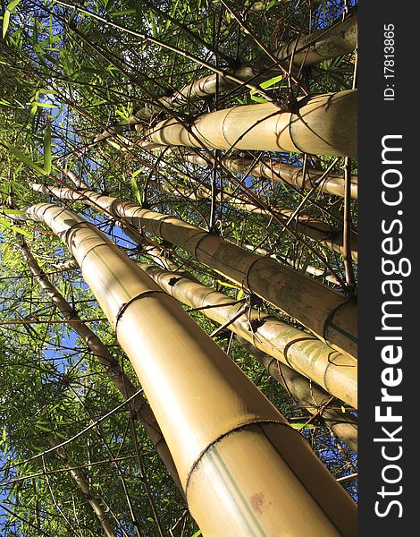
Of the two, the green leaf at <47, 149> and the bamboo stalk at <206, 407>, which is closest to the camera? Return JSON. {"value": "bamboo stalk"}
Not the length, the width: how wide is the green leaf at <47, 149>, in centimeters? Return JSON. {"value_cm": 2}
